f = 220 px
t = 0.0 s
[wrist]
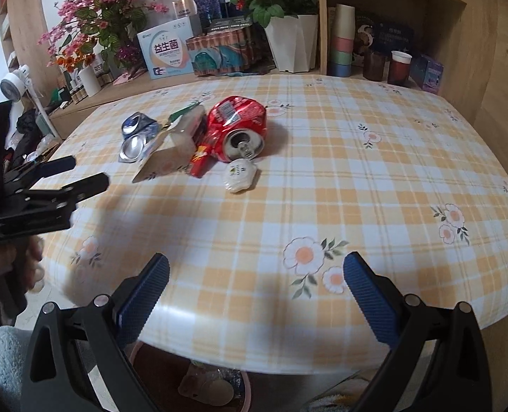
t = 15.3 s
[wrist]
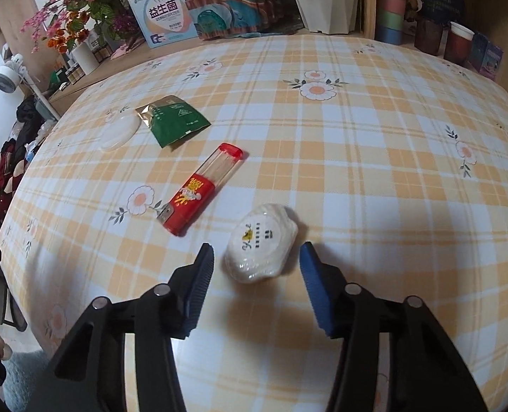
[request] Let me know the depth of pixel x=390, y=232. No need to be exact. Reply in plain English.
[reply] Pixel x=390, y=232 lies at roughly 5 inches from the camera.
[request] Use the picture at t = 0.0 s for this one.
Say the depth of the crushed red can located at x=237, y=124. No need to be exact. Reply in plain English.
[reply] The crushed red can located at x=237, y=124 lies at roughly 10 inches from the camera.
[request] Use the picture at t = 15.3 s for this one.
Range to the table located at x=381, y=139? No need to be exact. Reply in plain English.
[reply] Looking through the camera, the table located at x=381, y=139 is about 6 inches away.
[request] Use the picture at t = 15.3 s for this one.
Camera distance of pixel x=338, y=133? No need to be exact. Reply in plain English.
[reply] Looking through the camera, pixel x=338, y=133 is about 7 inches away.
